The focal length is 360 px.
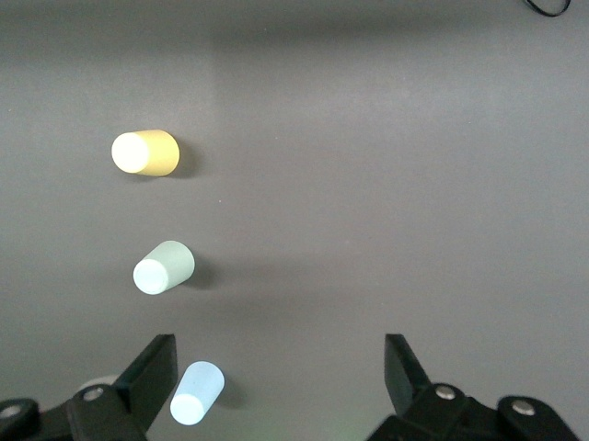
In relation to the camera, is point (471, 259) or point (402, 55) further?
point (471, 259)

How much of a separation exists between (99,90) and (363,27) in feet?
1.404

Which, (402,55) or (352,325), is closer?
(402,55)

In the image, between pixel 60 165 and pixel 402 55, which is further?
pixel 60 165

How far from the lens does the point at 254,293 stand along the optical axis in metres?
0.612

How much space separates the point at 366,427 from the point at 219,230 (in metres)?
0.442

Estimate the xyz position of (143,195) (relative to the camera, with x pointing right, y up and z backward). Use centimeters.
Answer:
(-25.9, 4.5, -59.8)

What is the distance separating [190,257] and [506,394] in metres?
0.590

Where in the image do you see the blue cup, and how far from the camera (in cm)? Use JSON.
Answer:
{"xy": [198, 394], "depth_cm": 56.9}

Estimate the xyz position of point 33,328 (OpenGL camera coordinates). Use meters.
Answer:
(-0.492, -0.200, -0.659)

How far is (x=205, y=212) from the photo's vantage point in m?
0.595

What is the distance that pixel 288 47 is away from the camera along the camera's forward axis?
538mm

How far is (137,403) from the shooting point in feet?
0.386

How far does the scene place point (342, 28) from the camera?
0.527 meters

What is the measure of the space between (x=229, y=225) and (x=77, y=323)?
1.143 ft

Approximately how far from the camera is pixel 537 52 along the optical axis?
51.1cm

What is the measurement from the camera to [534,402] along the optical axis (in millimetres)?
96

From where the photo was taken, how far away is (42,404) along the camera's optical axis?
0.686 metres
